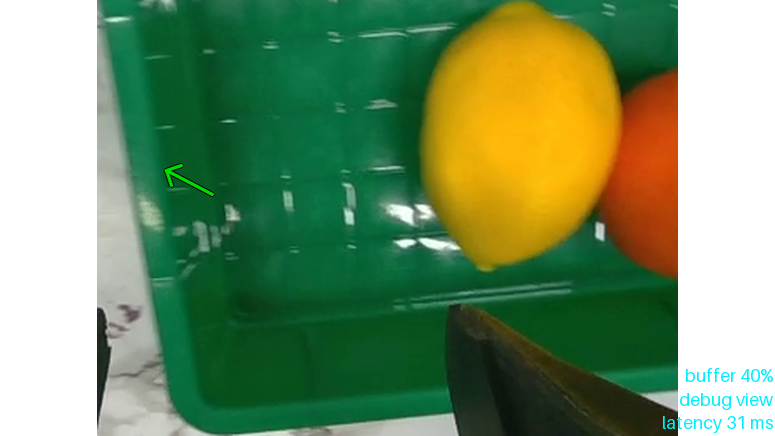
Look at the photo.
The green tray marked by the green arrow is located 8 centimetres from the end effector's fingertips.
